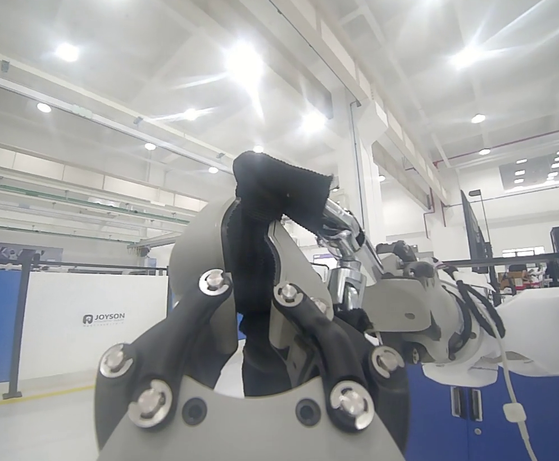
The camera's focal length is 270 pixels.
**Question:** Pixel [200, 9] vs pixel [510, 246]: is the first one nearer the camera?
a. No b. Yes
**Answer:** b. Yes

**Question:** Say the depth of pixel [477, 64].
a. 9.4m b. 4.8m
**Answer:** b. 4.8m

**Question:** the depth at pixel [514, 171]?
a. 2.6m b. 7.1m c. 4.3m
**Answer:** b. 7.1m

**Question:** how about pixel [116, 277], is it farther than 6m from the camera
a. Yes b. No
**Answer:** b. No

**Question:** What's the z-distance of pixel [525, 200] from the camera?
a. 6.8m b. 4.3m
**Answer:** a. 6.8m

